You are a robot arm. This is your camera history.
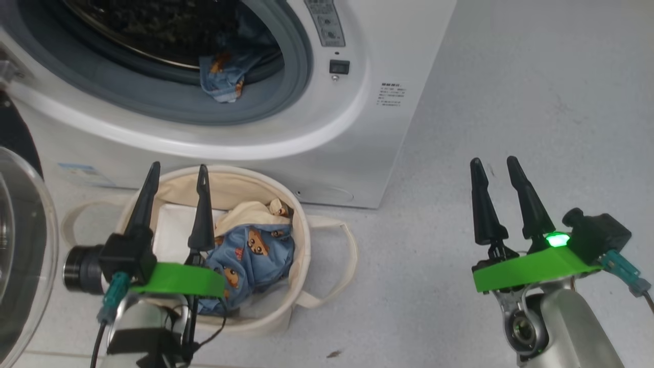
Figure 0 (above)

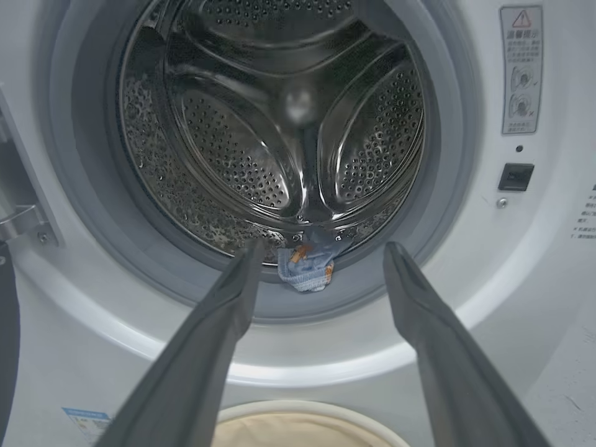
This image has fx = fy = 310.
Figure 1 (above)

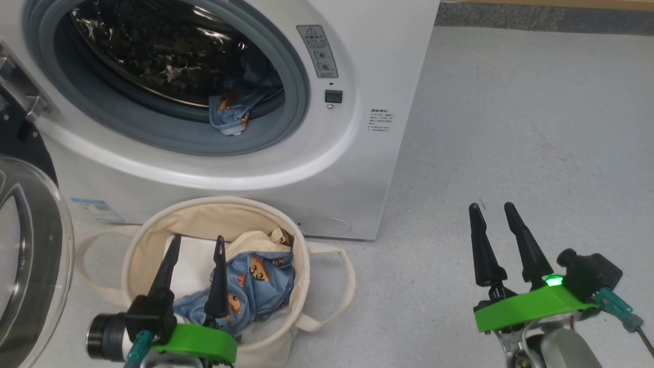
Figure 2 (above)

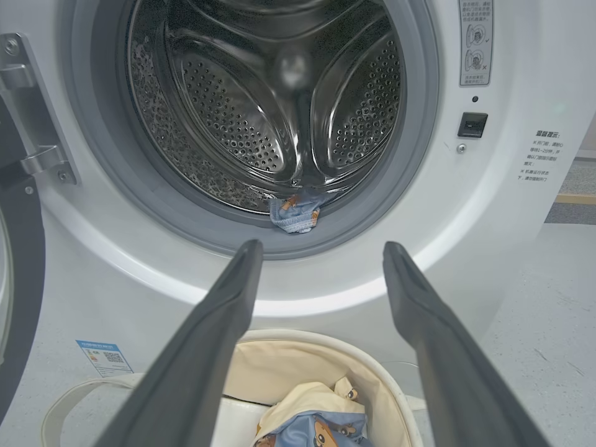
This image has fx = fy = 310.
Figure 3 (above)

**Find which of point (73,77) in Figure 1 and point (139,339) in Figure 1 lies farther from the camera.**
point (139,339) in Figure 1

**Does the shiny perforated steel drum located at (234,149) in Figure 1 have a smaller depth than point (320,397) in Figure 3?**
no

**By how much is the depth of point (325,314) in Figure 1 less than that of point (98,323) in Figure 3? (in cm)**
14.3 centimetres

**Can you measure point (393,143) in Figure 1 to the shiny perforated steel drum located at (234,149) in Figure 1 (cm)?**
around 30.5 centimetres

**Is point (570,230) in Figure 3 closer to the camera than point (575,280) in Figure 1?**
no

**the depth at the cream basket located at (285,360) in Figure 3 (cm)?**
around 41.3 centimetres

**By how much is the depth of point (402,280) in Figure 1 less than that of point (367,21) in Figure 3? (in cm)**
40.8 centimetres

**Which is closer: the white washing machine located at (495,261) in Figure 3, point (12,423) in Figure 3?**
the white washing machine located at (495,261) in Figure 3

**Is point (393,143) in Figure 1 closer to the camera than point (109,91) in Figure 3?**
no

